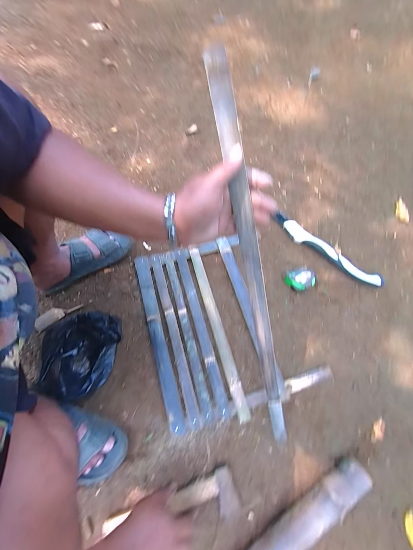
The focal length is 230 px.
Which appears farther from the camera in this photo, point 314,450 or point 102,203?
point 314,450

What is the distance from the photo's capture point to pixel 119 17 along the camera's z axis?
1293mm

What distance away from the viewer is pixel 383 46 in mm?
1147

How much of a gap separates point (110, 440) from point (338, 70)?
1.712 metres

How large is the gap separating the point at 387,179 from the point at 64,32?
167.5cm

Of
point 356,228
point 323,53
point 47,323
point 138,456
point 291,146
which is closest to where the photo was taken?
point 138,456

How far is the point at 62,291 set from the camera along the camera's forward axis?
2.087 ft

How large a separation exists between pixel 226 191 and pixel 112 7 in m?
1.851

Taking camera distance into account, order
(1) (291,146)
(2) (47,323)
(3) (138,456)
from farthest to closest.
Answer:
1. (1) (291,146)
2. (2) (47,323)
3. (3) (138,456)

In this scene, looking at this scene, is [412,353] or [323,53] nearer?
[412,353]

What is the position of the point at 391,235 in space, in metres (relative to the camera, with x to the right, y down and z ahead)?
(0.622, -0.132, 0.757)

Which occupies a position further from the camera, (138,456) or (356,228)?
(356,228)

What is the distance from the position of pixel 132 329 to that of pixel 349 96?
1376 mm

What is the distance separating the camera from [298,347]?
61.1 cm

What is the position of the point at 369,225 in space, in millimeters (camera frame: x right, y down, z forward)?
(552, -166, 764)

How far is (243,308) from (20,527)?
514 millimetres

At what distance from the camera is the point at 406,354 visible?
0.613m

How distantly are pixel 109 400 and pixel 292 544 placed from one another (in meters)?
0.463

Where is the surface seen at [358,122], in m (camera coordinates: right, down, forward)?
(0.638, -0.639, 0.945)

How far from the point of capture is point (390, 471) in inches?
20.06

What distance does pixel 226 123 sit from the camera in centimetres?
27.2

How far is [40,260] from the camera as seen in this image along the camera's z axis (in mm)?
510

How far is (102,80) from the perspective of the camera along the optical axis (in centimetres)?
99.0
